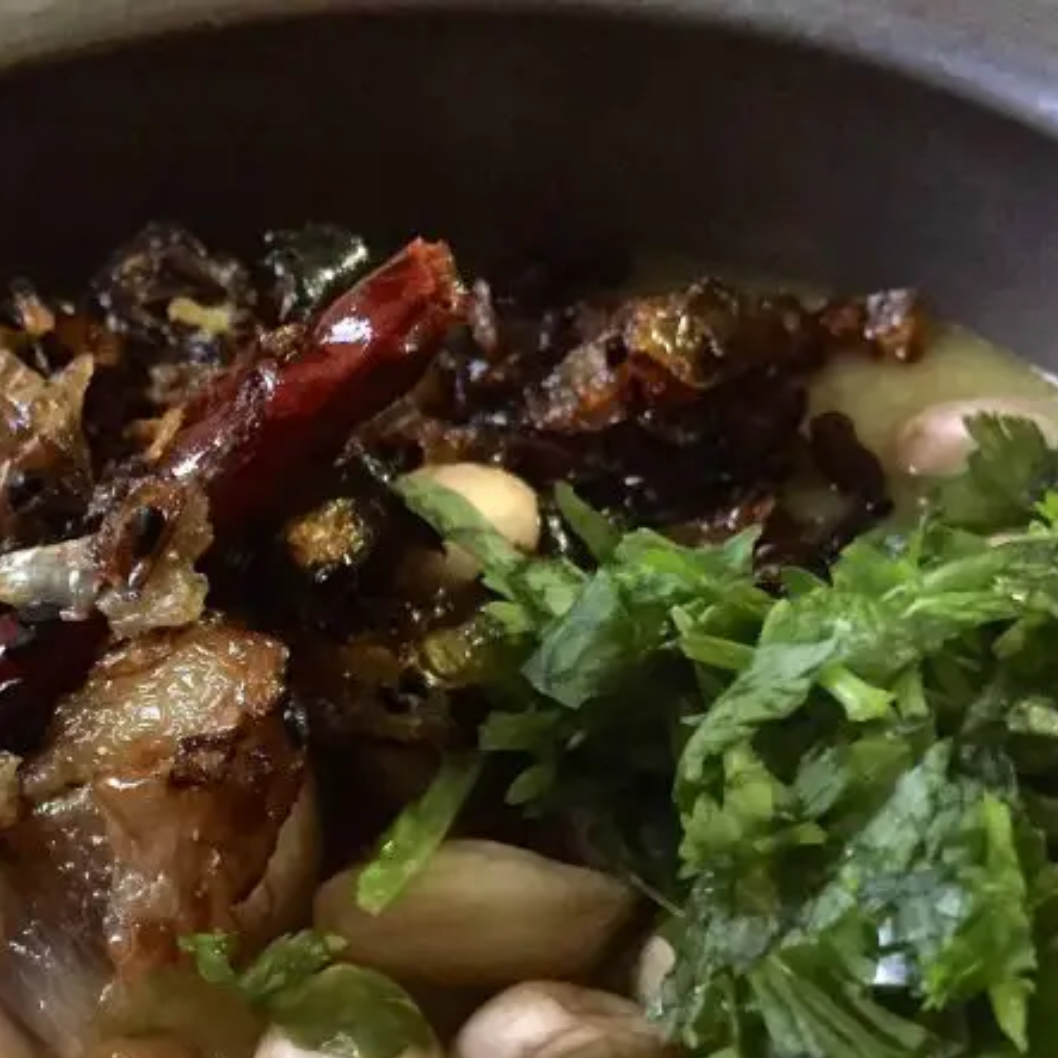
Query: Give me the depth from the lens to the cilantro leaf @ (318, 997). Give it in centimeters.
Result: Somewhere near 17.7 cm.
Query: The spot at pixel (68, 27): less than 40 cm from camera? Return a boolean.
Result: True
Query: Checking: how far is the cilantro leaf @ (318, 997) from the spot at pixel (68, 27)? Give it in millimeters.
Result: About 73 mm.
